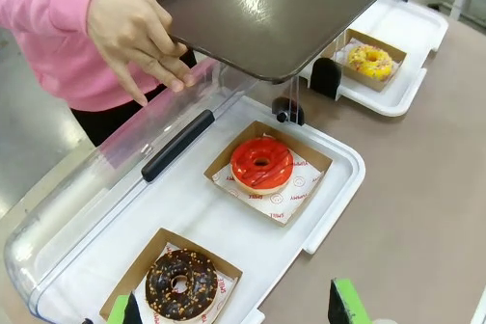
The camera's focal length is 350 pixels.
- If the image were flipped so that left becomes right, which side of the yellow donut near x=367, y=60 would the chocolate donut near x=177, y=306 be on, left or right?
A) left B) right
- B)
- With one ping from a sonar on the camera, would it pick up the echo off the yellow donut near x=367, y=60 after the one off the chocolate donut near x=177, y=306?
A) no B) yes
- B)
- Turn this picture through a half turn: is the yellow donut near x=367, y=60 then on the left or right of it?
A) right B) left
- B)
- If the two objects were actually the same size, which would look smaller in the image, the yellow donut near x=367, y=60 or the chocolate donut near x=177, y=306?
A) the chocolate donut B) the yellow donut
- B)
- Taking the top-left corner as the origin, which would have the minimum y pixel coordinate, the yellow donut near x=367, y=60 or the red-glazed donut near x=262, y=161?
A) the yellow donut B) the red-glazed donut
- A)
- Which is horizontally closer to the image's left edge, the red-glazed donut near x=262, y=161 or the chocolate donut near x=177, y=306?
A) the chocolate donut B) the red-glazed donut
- A)
